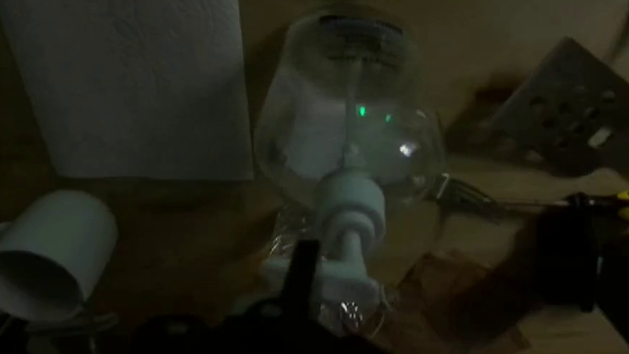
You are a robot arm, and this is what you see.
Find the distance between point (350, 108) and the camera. 25.5 cm
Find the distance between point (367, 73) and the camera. 27.4 cm
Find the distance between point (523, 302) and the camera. 54.4 cm
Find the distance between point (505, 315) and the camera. 55.6 cm
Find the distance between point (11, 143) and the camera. 47.2 cm
